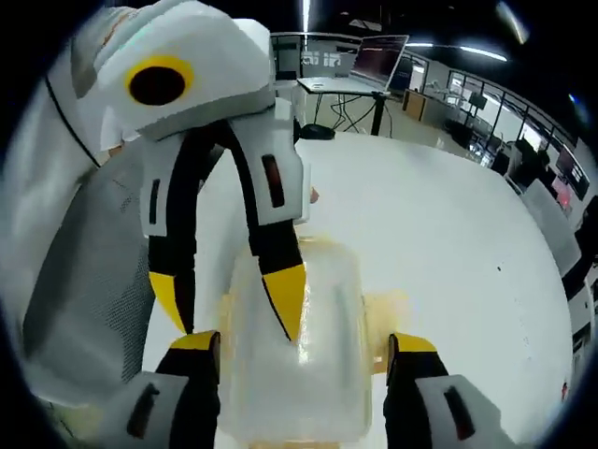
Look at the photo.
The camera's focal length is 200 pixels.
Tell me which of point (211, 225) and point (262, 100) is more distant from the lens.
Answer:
point (211, 225)
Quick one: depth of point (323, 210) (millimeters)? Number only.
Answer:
313
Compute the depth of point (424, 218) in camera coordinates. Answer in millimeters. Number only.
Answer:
308
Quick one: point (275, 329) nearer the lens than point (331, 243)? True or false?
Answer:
true
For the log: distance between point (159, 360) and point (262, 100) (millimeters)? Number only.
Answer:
275
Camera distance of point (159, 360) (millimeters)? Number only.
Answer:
159
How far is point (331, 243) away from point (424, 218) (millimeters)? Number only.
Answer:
194
